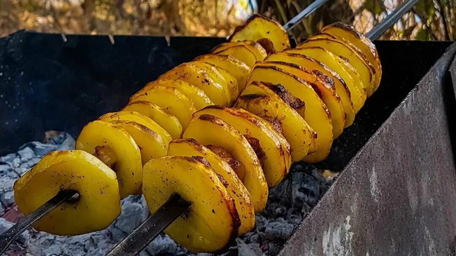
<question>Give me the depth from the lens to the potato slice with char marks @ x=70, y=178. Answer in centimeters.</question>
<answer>42.7 cm or so.</answer>
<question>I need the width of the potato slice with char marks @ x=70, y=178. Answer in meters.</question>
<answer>The potato slice with char marks @ x=70, y=178: about 0.062 m.</answer>
